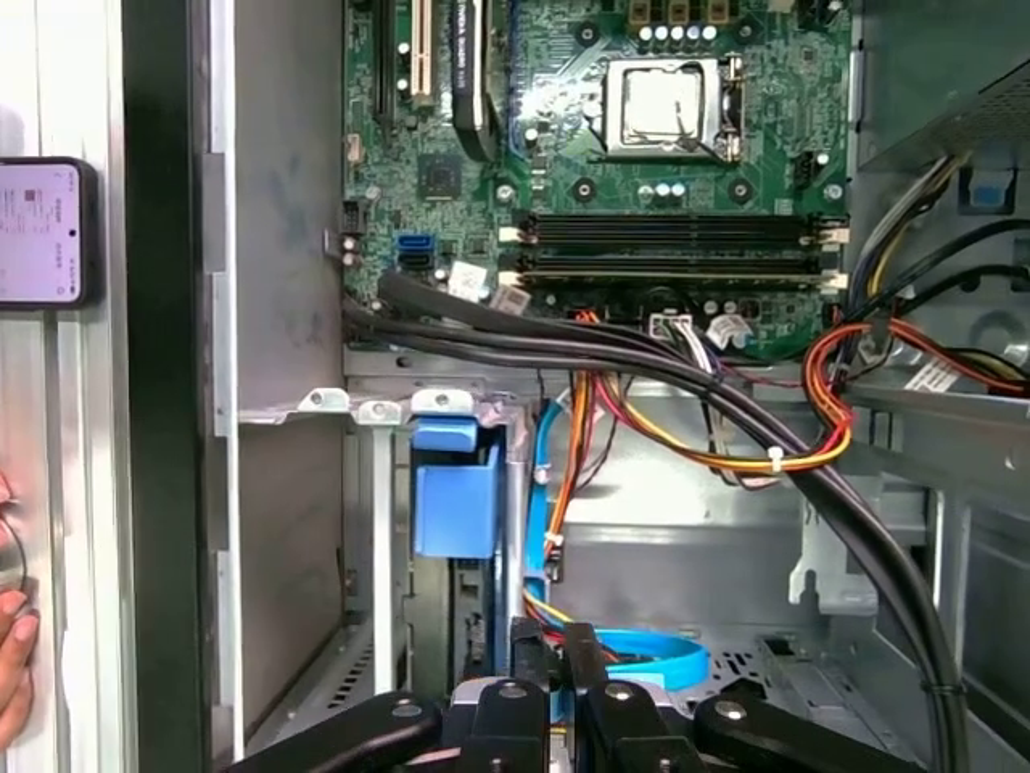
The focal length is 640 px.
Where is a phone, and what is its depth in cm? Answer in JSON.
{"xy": [49, 194], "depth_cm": 33.2}
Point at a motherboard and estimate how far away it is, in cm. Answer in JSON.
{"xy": [631, 161], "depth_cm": 30.7}
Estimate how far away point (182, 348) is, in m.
0.17
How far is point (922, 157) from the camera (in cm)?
28.8
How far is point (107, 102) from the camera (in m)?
0.34
